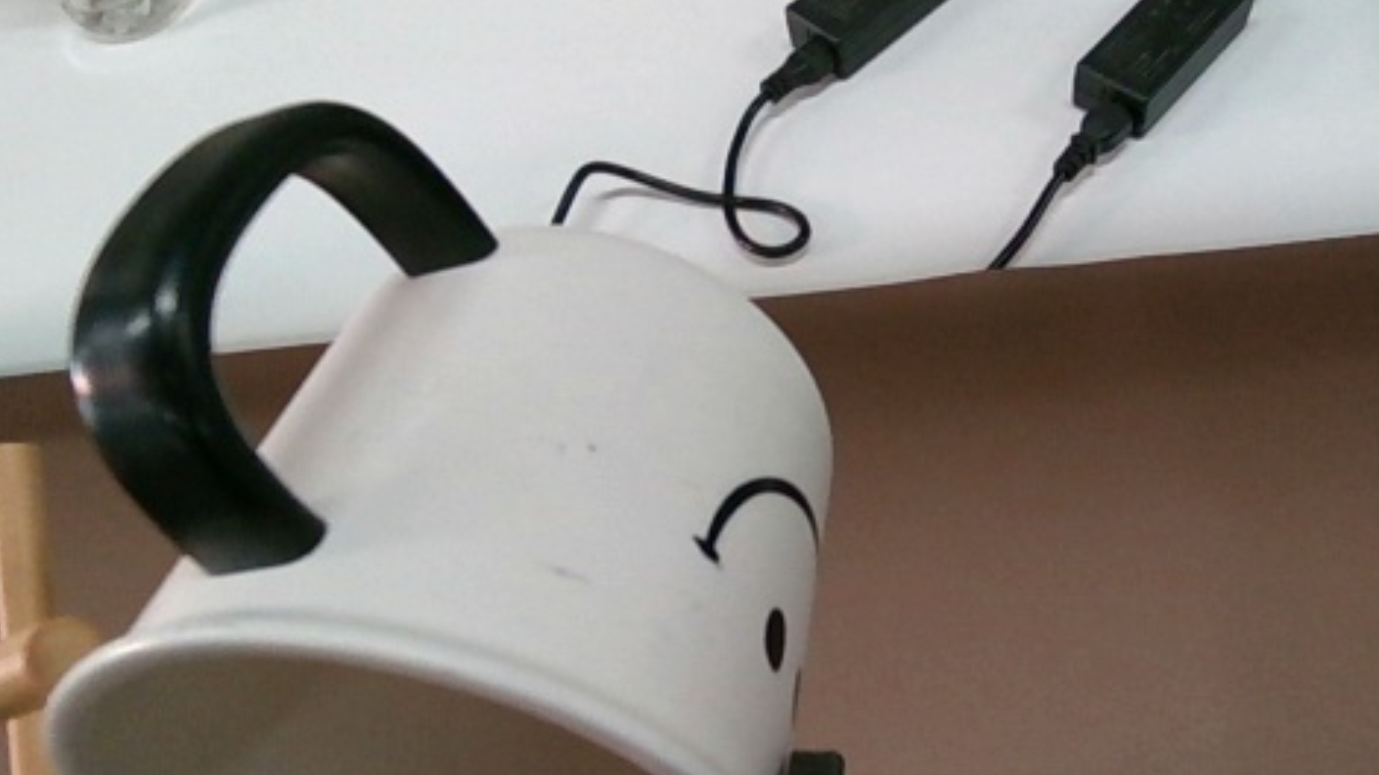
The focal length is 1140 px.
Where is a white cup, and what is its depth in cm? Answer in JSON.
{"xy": [488, 620], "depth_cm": 11.9}
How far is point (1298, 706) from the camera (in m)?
0.44
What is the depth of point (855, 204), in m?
0.60
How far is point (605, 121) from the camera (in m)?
0.64
